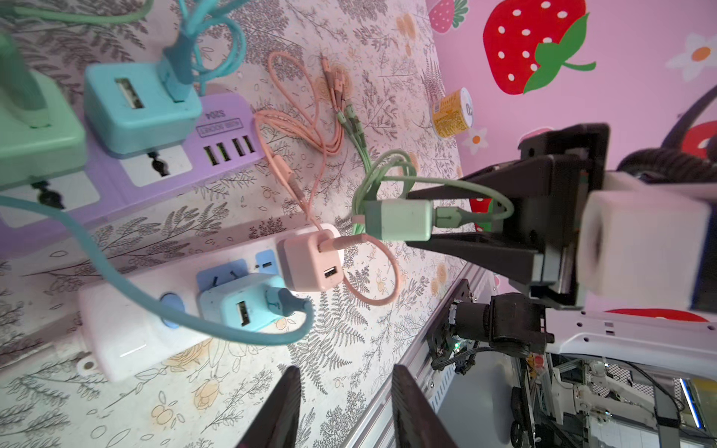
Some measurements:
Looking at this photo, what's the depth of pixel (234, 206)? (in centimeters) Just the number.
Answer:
21
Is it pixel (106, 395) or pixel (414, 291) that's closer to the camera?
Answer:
pixel (106, 395)
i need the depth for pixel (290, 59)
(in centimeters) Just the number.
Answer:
27
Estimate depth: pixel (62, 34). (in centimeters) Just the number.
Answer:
15
